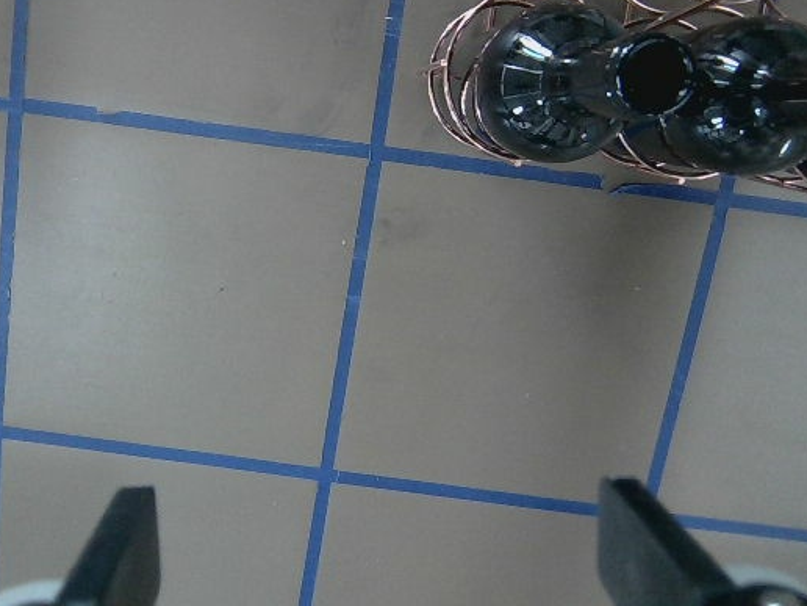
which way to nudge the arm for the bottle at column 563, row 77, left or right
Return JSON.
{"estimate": "right"}

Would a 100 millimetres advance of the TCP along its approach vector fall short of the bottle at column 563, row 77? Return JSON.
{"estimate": true}

